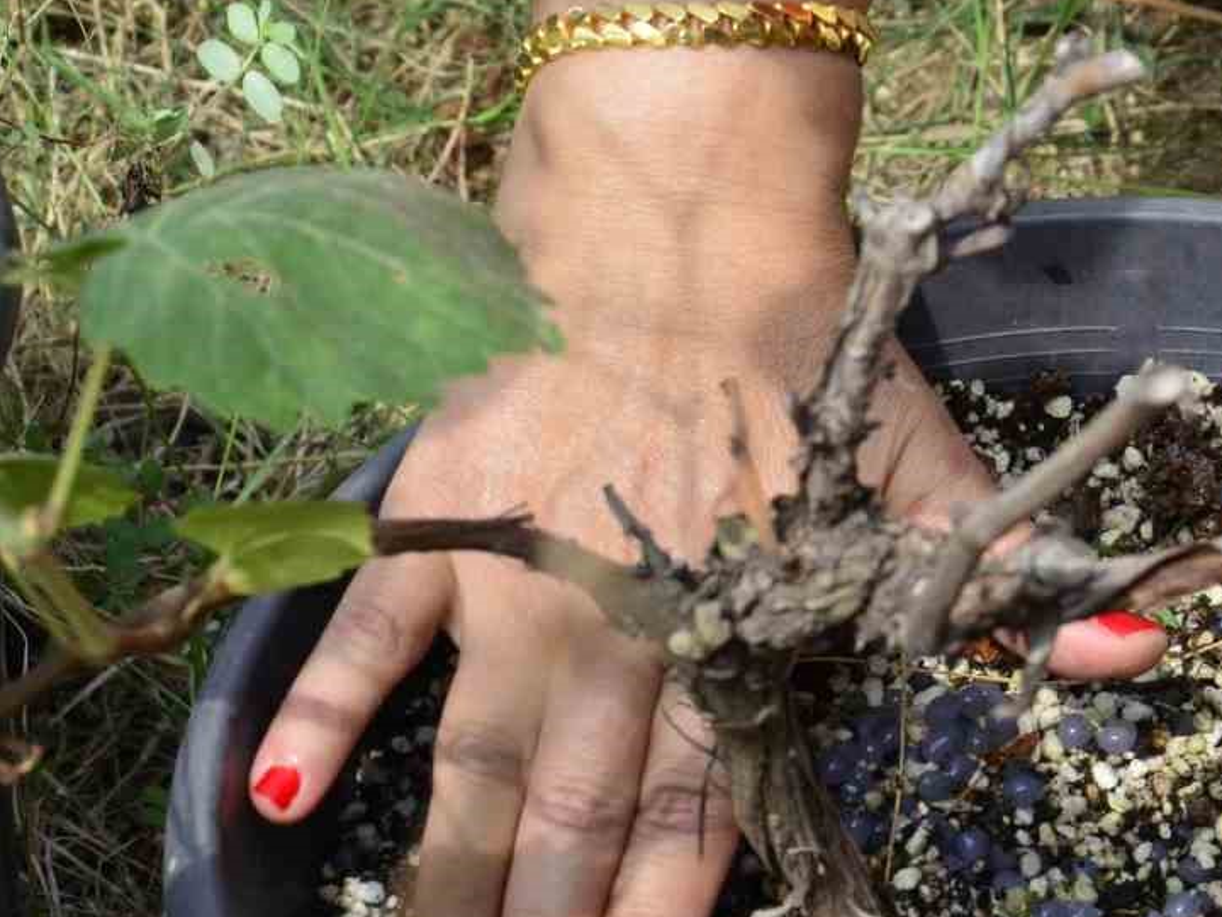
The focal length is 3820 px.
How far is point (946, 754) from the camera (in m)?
0.784
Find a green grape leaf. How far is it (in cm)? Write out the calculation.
Pixel: (309, 292)
Edges: (87, 292), (542, 298)
Apparent size = √((542 − 87)² + (298 − 292)²) = 455 px
Actual size ≈ 6.4 cm
Distance = focal length × actual size ÷ apparent size = 3820 × 6.4 ÷ 455 = 53.7 cm
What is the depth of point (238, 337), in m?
0.533
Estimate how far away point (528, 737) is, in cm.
75.0
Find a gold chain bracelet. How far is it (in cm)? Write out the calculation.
Pixel: (700, 29)
Edges: (518, 45), (871, 24)
Apparent size = √((871 − 518)² + (45 − 24)²) = 354 px
Actual size ≈ 7.0 cm
Distance = focal length × actual size ÷ apparent size = 3820 × 7.0 ÷ 354 = 75.5 cm
